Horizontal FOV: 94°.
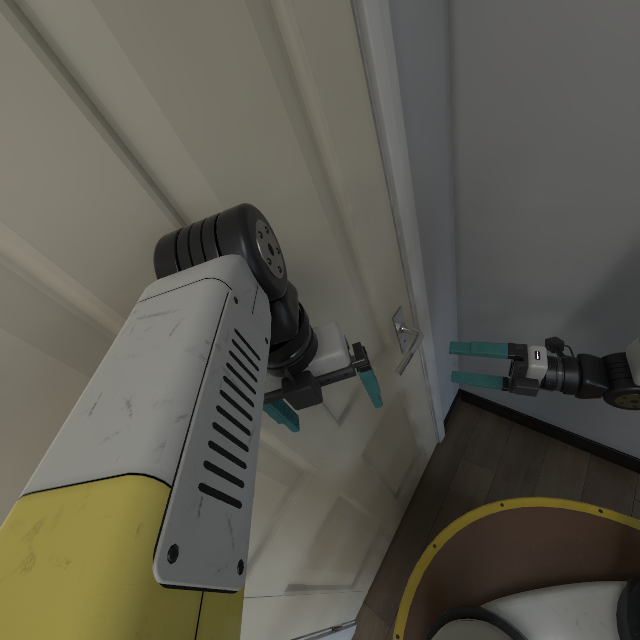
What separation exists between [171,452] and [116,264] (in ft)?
0.711

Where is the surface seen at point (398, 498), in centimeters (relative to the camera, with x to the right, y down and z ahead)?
(31.2, 70.9, 117.4)

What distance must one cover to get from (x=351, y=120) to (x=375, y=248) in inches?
8.16

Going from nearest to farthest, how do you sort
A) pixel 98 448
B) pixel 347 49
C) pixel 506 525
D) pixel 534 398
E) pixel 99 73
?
pixel 98 448 < pixel 99 73 < pixel 347 49 < pixel 506 525 < pixel 534 398

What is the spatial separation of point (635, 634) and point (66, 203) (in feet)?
2.499

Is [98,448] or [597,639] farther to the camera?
[597,639]

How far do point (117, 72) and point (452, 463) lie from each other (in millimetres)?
1645

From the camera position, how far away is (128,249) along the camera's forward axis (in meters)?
0.251

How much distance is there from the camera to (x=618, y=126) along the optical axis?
50.1 centimetres

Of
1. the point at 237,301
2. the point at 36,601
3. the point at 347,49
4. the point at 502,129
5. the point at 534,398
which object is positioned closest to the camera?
the point at 36,601

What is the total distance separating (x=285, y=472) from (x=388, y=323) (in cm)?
37.3

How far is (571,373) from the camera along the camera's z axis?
503mm

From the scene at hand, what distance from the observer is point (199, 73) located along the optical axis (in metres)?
0.259

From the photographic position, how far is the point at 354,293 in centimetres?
54.1

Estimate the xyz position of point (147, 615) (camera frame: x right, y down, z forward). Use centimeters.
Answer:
(-4.1, 7.0, 7.0)

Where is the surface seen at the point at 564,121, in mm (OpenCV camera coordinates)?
(443, -359, 535)

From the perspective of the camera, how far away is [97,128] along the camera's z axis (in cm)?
21.6

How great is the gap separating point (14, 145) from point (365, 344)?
0.550 m

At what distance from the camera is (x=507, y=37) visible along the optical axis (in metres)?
0.498

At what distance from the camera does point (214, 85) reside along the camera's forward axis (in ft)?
0.887

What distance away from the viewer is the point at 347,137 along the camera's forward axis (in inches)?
16.27

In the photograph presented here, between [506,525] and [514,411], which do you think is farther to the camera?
[514,411]

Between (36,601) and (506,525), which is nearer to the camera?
(36,601)
